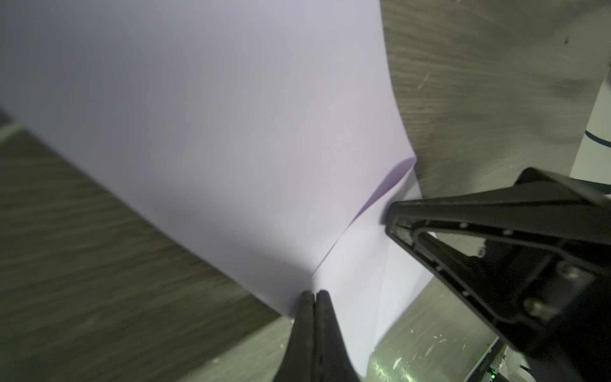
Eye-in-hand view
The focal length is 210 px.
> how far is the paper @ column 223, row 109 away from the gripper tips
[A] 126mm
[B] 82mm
B
